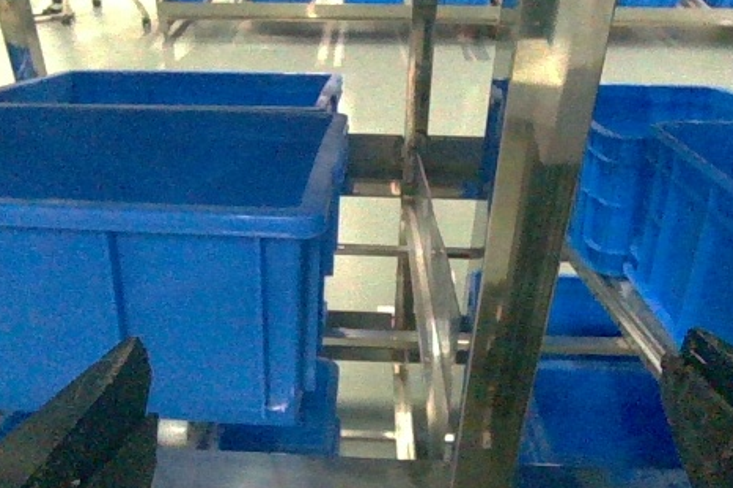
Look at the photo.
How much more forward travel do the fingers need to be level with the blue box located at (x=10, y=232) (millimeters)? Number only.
274

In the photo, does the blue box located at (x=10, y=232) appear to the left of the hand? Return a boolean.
True

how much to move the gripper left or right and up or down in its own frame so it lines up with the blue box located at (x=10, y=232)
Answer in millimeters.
left by 236, down by 159

